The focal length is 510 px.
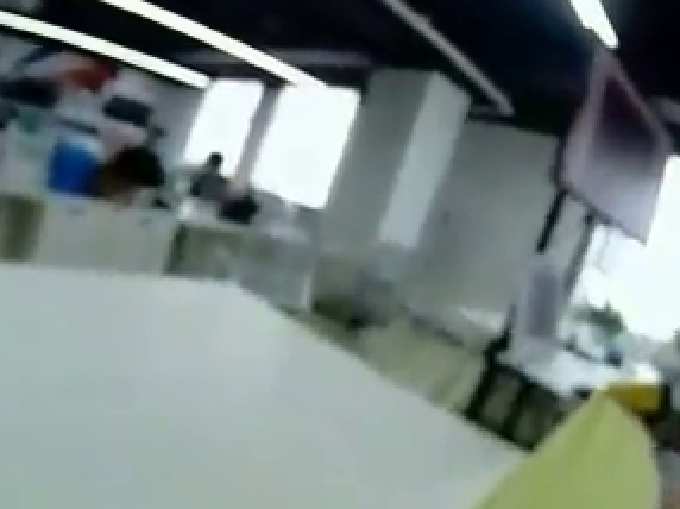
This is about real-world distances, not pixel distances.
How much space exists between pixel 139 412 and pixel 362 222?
4.277 metres

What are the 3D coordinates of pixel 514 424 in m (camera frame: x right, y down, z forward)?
(0.825, 0.792, 2.194)

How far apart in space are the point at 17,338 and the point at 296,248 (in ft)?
8.088

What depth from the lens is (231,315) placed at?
4.076 ft

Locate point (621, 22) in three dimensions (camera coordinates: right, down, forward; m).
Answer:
(1.781, -1.591, 2.698)

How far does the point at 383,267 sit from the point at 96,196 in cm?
240.4

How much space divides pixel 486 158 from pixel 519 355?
14.706 feet

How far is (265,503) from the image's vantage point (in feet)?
1.752

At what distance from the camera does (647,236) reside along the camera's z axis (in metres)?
1.189

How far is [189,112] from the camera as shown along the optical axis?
6.219 m

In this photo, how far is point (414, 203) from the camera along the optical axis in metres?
4.949

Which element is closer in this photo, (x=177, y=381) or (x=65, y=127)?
(x=177, y=381)

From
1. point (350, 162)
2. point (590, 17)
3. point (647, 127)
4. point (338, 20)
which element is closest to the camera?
point (647, 127)

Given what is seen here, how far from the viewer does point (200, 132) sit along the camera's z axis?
616.7 cm

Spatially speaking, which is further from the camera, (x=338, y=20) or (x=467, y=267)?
(x=467, y=267)

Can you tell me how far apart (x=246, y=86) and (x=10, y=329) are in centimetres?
582.5

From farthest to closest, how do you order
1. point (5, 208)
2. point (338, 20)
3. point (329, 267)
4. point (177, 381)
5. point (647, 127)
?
point (338, 20) → point (329, 267) → point (5, 208) → point (647, 127) → point (177, 381)

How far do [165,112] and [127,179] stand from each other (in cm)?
376.7

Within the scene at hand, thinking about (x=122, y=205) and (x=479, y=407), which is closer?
(x=479, y=407)

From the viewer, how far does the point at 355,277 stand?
3958 mm

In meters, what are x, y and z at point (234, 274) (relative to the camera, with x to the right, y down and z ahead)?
(-0.562, 0.099, 2.652)

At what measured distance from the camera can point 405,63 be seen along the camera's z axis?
4.905m

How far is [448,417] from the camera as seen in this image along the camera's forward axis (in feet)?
3.258
